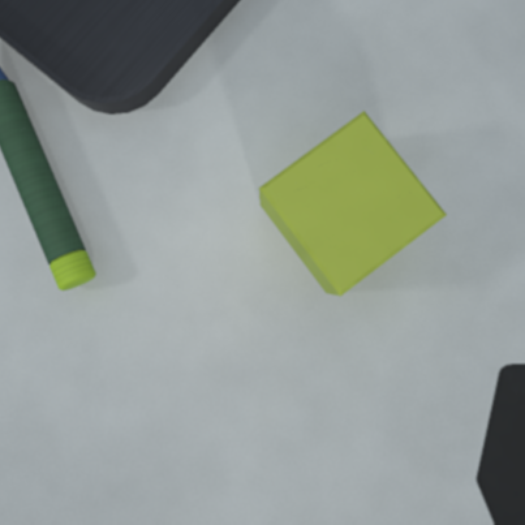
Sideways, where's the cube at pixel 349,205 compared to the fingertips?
About 36 mm right, I think.
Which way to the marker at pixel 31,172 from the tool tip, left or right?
I'd say left.
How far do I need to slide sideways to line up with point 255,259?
Something like 4 mm right.
